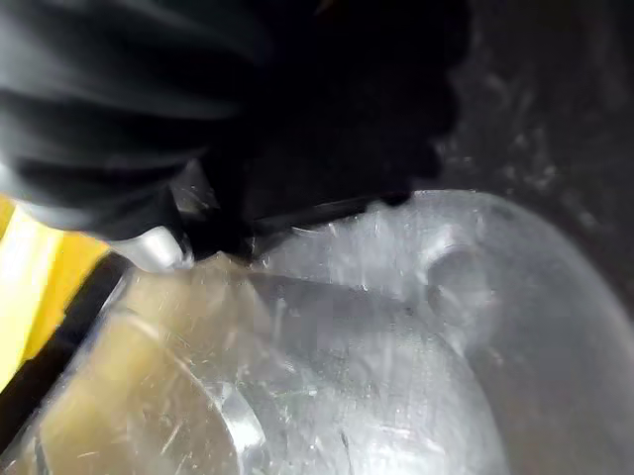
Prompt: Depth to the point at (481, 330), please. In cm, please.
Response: 9.1 cm

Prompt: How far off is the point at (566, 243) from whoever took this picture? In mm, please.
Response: 87 mm

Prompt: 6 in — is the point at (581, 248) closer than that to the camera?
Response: yes

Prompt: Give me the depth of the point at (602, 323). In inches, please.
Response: 3.3 in

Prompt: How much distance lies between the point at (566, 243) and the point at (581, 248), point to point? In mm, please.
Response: 4 mm

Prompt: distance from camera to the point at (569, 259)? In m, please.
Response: 0.086 m

